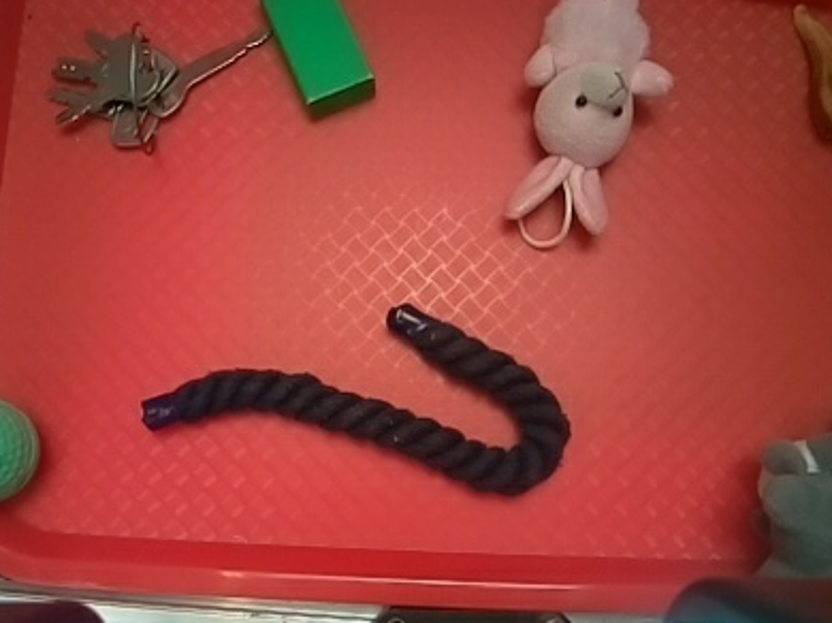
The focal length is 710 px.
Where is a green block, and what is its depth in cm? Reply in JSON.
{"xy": [318, 37], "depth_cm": 28.3}
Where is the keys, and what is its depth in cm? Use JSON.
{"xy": [124, 82], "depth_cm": 29.4}
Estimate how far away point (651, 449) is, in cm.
27.9
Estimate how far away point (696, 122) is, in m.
0.29
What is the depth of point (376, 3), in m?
0.30
